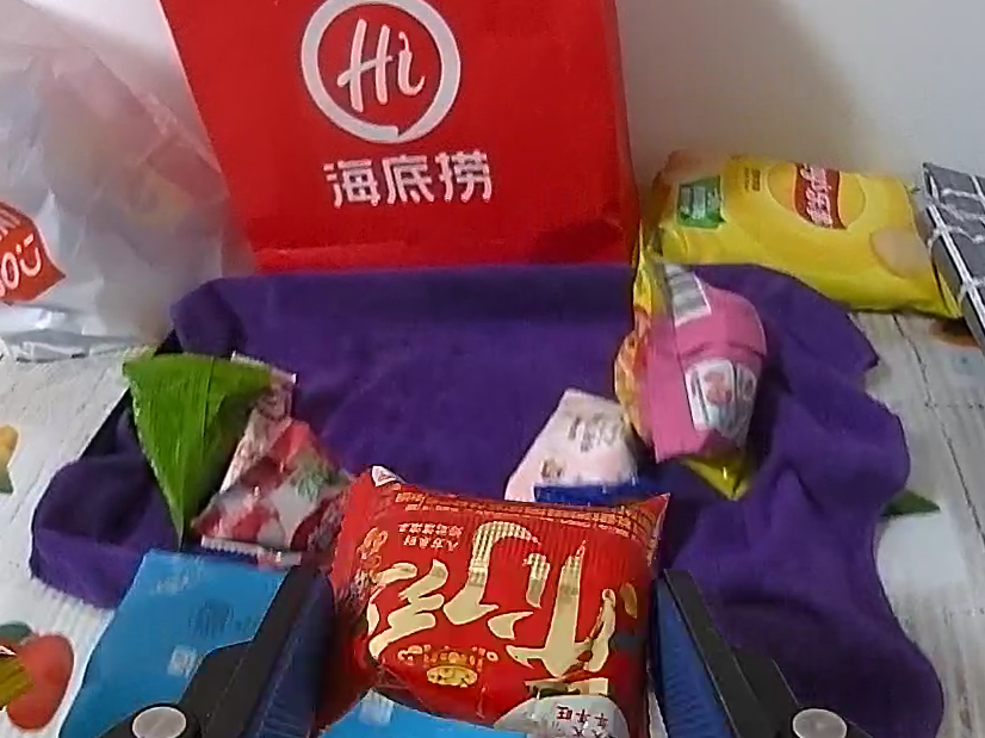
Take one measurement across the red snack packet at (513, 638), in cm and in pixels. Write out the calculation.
Physical size ≈ 4.6 cm
Edge pixels: (337, 621), (644, 651)
Size in the image = √((644 − 337)² + (651 − 621)²) = 308 px
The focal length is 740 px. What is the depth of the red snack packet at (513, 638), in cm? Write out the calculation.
Depth = focal length × physical size / size in the image = 740 × 4.6 / 308 = 11.1 cm
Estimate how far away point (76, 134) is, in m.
0.363
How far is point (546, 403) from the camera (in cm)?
35.1
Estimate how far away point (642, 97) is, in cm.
43.4
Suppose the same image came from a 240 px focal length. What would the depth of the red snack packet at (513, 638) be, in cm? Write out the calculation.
Depth = focal length × physical size / size in the image = 240 × 4.6 / 308 = 3.6 cm
